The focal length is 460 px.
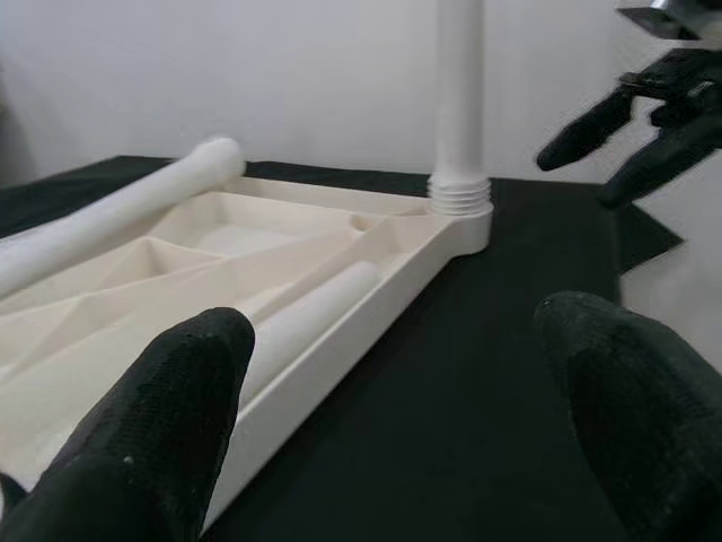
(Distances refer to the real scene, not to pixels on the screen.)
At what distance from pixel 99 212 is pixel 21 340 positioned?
0.163 meters

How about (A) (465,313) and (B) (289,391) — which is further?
(A) (465,313)

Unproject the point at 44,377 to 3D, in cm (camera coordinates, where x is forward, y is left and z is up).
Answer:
(25.3, 17.8, -6.0)

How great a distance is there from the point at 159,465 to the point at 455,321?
0.289 m

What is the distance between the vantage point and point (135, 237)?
44.6 centimetres

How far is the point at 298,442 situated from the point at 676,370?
0.211 m

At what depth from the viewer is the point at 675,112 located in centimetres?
28.0

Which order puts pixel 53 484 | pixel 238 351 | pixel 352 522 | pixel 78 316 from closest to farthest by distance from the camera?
pixel 53 484 → pixel 238 351 → pixel 352 522 → pixel 78 316

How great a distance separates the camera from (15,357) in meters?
0.285

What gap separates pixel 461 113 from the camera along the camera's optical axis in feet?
1.231

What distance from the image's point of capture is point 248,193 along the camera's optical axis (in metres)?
0.533

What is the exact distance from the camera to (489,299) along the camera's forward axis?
1.183 feet

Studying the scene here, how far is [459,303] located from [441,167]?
0.122 metres

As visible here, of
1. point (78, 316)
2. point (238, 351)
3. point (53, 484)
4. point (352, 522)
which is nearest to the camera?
point (53, 484)

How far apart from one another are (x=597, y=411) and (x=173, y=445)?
0.067 meters

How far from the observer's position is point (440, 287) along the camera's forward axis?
1.235 feet

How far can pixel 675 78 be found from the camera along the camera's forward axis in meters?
0.274

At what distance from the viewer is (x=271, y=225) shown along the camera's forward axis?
19.62 inches

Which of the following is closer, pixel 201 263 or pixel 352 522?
pixel 352 522

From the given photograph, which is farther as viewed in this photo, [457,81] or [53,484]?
[457,81]

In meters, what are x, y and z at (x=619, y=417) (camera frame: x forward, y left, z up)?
(0.071, -0.040, -0.023)

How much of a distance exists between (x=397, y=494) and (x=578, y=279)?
0.252 metres

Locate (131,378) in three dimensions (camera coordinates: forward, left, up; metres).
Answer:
(0.068, 0.035, -0.016)
